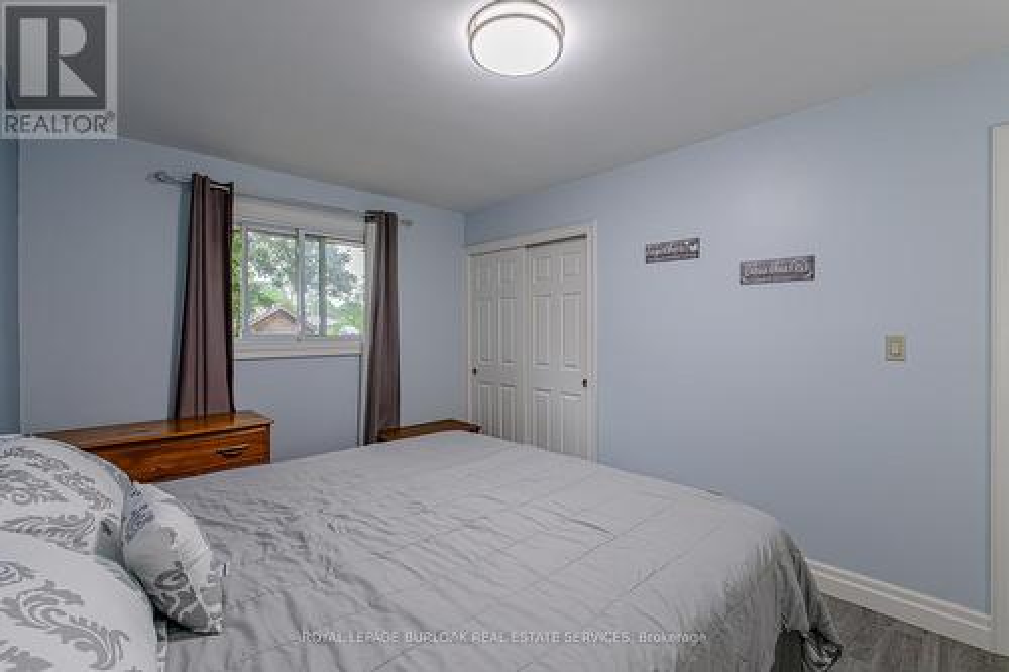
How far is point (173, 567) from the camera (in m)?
0.926
